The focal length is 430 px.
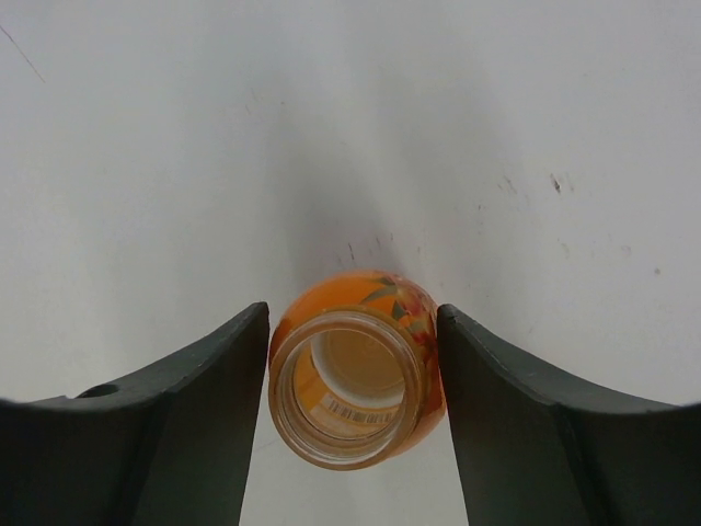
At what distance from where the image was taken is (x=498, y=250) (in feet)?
0.686

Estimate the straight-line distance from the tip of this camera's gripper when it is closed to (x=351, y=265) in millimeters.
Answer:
69

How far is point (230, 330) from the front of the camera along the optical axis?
0.115m

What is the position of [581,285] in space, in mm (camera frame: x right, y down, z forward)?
(108, 9, 203)

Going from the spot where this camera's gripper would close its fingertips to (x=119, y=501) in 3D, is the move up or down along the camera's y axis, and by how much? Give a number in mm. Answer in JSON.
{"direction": "down", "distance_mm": 18}

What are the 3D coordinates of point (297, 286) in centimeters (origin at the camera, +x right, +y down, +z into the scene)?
(-3.0, 1.1, 21.9)

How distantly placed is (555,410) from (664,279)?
0.592ft

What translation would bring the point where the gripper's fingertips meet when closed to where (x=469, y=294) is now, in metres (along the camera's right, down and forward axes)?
(0.057, -0.003, 0.059)

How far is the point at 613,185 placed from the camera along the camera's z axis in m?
0.206

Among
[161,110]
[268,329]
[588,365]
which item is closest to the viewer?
[268,329]

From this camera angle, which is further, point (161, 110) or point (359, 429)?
point (161, 110)

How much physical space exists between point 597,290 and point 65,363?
27.7 cm

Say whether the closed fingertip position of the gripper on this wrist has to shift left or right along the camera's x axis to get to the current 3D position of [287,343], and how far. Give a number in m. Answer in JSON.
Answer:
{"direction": "left", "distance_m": 0.019}

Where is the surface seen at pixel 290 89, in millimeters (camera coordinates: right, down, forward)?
(-35, -95, 229)

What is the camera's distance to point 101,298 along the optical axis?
0.231 m

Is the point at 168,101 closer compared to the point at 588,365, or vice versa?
the point at 588,365

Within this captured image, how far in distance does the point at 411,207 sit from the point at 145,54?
17.5cm

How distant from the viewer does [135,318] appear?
0.747ft

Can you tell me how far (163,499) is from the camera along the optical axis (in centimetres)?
7.2

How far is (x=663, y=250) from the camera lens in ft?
0.658

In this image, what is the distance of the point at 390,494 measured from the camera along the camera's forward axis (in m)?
0.205

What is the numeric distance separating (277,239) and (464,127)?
11.1 cm

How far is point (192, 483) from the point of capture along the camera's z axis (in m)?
0.081

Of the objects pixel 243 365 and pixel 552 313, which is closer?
pixel 243 365

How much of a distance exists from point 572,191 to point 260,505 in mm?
219

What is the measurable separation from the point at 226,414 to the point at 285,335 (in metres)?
0.035

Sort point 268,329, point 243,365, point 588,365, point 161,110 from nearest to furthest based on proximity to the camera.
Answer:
point 243,365 → point 268,329 → point 588,365 → point 161,110
